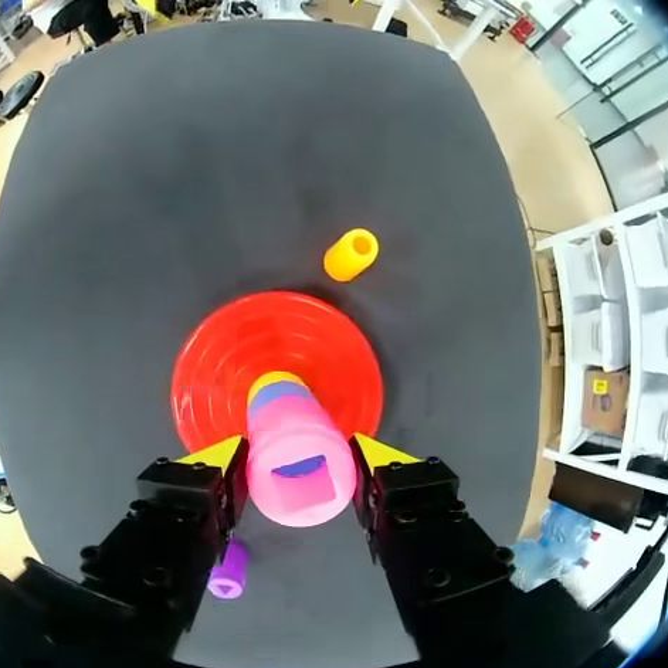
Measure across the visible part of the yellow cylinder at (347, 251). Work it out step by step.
True span ~ 2.9 cm
Opposite edges: (337, 241), (365, 269)
Apparent span = sqrt((365 - 337)**2 + (269 - 241)**2) = 40 px
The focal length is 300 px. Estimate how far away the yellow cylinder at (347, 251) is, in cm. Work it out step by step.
Depth = focal length * true span / apparent span = 300 * 2.9 / 40 = 21.8 cm
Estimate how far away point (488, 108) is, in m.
1.23
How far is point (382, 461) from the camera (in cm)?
8.6
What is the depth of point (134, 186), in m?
0.23
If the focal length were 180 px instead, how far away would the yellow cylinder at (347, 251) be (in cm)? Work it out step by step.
Depth = focal length * true span / apparent span = 180 * 2.9 / 40 = 13.1 cm
